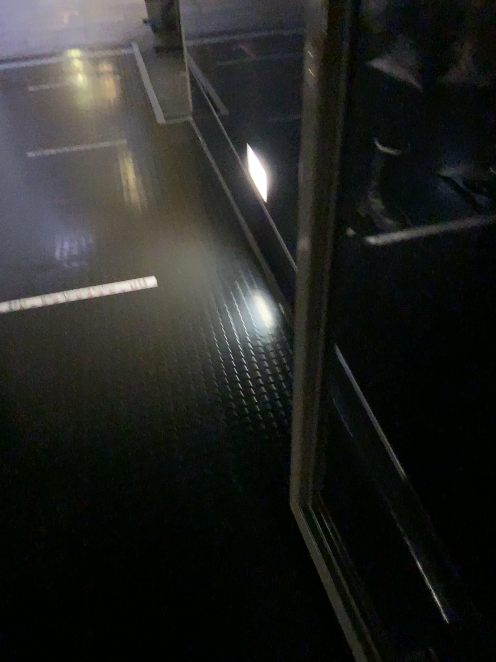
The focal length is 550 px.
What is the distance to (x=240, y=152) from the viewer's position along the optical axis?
2.31 m

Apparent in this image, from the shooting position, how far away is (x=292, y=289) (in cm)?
179

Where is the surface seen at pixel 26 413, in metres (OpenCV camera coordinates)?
(-0.65, 0.26, 1.61)

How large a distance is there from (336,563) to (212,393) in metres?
0.69

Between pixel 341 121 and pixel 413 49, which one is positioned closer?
pixel 413 49

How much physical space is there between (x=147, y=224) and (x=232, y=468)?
1.43 metres

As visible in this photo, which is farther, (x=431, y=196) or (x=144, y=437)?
(x=144, y=437)

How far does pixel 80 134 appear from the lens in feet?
11.4

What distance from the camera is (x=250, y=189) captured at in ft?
7.02

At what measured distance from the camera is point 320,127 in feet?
2.10

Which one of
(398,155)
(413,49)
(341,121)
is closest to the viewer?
(413,49)

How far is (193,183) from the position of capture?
111 inches

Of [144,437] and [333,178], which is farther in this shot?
[144,437]

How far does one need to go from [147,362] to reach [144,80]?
3.10 metres

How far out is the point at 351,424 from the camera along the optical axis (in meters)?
0.82

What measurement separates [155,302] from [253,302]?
36 centimetres

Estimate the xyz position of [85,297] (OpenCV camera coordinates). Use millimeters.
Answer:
(-602, -99, 2045)

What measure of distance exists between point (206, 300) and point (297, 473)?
102 centimetres

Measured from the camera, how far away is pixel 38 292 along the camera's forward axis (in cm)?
208

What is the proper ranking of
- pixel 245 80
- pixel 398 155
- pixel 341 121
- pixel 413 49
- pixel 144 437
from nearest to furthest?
pixel 413 49, pixel 341 121, pixel 398 155, pixel 144 437, pixel 245 80

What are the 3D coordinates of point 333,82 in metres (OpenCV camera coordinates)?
(0.10, -0.27, 0.61)

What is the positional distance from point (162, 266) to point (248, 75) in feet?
2.66

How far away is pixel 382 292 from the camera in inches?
26.3
